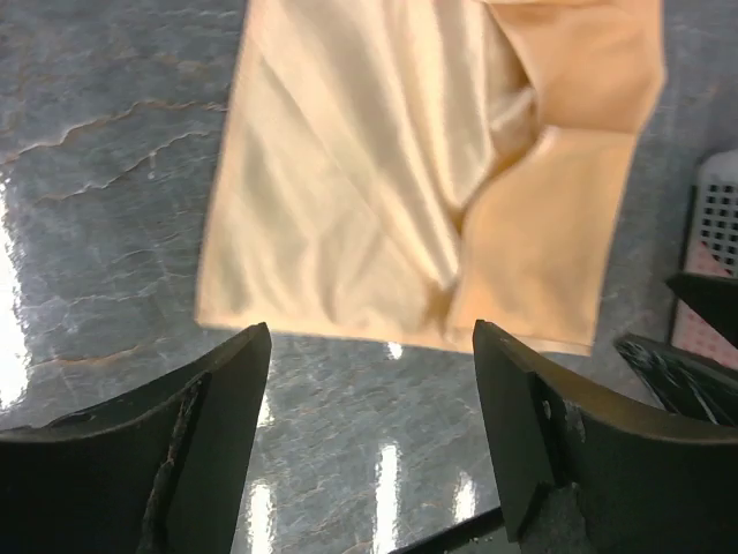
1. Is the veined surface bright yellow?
No, the veined surface is dark grey.
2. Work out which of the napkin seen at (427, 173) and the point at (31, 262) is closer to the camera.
The nearer one is the point at (31, 262).
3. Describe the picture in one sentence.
A partly folded peach-orange cloth lies on a shiny dark grey marbled surface, with black gripper fingers at the bottom and a perforated light-colored object at the right edge.
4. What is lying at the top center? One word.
Cloth
